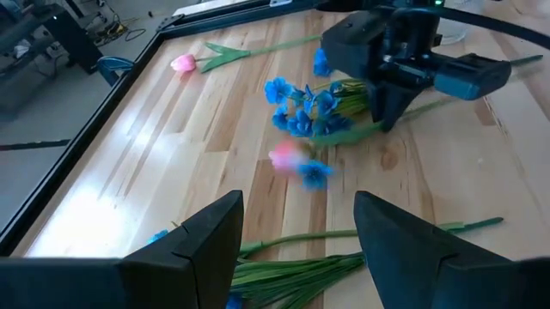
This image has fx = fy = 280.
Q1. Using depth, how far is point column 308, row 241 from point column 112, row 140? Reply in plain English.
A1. My estimate is 38.6 centimeters.

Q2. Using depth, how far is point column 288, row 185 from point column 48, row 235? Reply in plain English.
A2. My estimate is 32.8 centimeters.

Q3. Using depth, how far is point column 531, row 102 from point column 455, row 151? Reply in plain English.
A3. My estimate is 10.7 centimeters.

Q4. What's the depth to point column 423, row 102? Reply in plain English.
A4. About 33.9 centimeters.

